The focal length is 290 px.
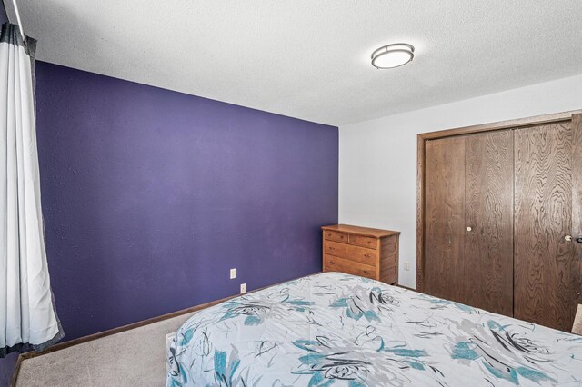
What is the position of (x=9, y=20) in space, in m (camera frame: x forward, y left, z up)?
(1.69, 1.63, 1.00)

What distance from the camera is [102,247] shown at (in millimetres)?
2471

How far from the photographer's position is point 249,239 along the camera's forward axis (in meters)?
3.42

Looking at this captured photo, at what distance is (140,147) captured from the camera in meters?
2.66

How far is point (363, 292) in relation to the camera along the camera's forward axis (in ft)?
6.26

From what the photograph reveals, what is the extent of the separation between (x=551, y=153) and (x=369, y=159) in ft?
6.11

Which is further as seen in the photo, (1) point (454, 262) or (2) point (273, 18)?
(1) point (454, 262)

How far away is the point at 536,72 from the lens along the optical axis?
7.75ft

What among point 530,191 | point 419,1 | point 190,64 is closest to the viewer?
point 419,1

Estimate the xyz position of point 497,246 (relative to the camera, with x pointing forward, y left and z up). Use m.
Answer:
(2.91, -2.07, -0.53)

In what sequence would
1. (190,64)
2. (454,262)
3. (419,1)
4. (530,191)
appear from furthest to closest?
1. (454,262)
2. (530,191)
3. (190,64)
4. (419,1)

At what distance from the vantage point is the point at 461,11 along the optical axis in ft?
5.21

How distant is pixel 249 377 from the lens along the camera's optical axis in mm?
1122

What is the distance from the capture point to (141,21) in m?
1.69

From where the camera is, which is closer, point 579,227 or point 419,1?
point 419,1

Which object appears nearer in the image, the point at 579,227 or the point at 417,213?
the point at 579,227

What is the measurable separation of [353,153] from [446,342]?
10.3 feet

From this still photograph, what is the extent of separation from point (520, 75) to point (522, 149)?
694 mm

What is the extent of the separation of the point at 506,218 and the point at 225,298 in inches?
118

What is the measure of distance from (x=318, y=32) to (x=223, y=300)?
2.72 metres

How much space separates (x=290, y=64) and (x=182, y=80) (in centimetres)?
101

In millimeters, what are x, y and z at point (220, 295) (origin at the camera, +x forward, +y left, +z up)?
(3178, 768, -1114)

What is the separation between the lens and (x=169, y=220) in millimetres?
2828
